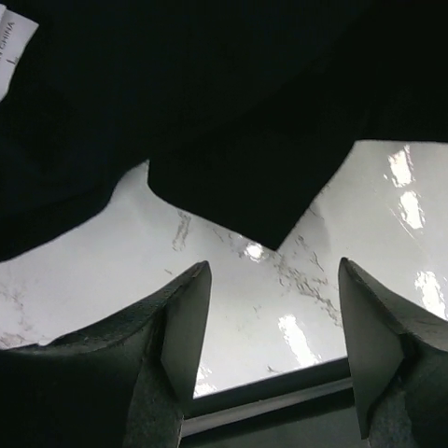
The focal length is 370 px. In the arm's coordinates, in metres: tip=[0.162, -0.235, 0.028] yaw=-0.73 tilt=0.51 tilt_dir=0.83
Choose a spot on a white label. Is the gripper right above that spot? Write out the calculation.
White label: pixel (3, 51)
Going straight down, the gripper lands at: (272, 252)
Offset right in the picture ≈ -0.095 m
Offset up in the picture ≈ 0.082 m
Picture right, in the arm's axes = (cos(yaw), sin(yaw)) = (cos(-0.73), sin(-0.73)) = (0.745, -0.667)
Picture up, in the arm's axes = (-sin(yaw), cos(yaw)) = (0.667, 0.745)
Move = offset right × picture right + offset up × picture up = -0.095 × (0.745, -0.667) + 0.082 × (0.667, 0.745) = (-0.016, 0.124) m
New position = tip + move = (0.162, -0.235) + (-0.016, 0.124) = (0.146, -0.111) m
Distance to move = √((-0.016)² + 0.124²) = 0.125 m
Lined up (within 0.02 m)? 0.125 ≥ 0.02, so no
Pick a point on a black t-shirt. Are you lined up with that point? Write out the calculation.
Black t-shirt: pixel (272, 215)
Going straight down, the gripper lands at: (272, 252)
Offset right in the picture ≈ 0.000 m
Offset up in the picture ≈ 0.020 m
Picture right, in the arm's axes = (cos(yaw), sin(yaw)) = (cos(-0.73), sin(-0.73)) = (0.745, -0.667)
Picture up, in the arm's axes = (-sin(yaw), cos(yaw)) = (0.667, 0.745)
Move = offset right × picture right + offset up × picture up = 0.000 × (0.745, -0.667) + 0.020 × (0.667, 0.745) = (0.013, 0.015) m
New position = tip + move = (0.162, -0.235) + (0.013, 0.015) = (0.175, -0.220) m
Distance to move = √(0.013² + 0.015²) = 0.01985 m
Lined up (within 0.02 m)? 0.01985 < 0.02, so yes
